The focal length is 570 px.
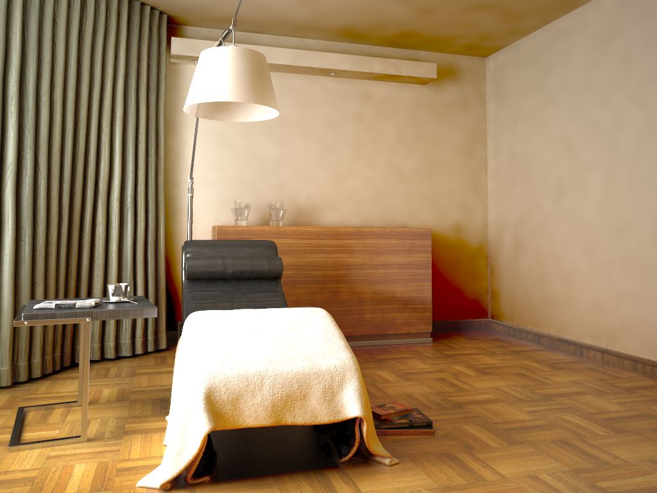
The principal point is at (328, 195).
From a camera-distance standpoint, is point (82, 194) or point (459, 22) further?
point (459, 22)

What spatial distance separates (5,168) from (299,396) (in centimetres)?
218

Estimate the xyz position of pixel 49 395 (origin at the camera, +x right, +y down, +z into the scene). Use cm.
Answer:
(-144, 103, 292)

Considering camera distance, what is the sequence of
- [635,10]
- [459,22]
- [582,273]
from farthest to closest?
[459,22]
[582,273]
[635,10]

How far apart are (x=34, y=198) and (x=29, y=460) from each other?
1640 mm

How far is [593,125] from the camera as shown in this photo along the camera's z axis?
12.8 ft

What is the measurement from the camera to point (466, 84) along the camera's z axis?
5153 millimetres

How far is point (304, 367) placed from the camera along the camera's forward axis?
6.67 ft

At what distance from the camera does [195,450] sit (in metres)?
1.84

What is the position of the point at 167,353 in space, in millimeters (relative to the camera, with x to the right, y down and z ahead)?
(-1130, 1106, 3970)

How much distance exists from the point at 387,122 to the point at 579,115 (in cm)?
154

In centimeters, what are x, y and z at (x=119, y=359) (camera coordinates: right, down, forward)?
(-139, 109, 378)

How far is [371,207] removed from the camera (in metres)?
4.82

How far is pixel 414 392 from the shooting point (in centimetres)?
302

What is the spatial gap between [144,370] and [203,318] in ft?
4.80

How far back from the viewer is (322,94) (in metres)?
4.76

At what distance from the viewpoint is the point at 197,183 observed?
4425mm

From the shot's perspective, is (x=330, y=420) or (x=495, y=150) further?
(x=495, y=150)

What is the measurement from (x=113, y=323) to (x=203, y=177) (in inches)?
50.7

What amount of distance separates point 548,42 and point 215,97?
3.01 m

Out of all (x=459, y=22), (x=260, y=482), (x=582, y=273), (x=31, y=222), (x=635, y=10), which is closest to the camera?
(x=260, y=482)

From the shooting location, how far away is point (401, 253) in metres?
4.39

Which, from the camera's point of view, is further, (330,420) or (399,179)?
(399,179)
